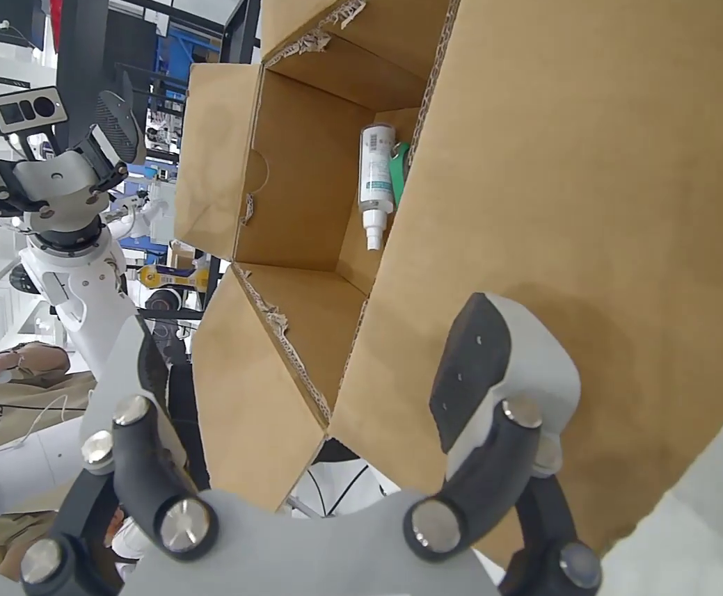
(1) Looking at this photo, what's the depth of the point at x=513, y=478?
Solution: 7.0 cm, roughly.
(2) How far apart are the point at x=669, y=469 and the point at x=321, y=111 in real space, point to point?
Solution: Just about 42.1 cm.
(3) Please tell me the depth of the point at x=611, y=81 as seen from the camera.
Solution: I'd estimate 9.7 cm.
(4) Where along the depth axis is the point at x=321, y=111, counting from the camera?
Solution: Estimated at 39.3 cm.
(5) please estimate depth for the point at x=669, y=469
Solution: Looks like 10.8 cm.
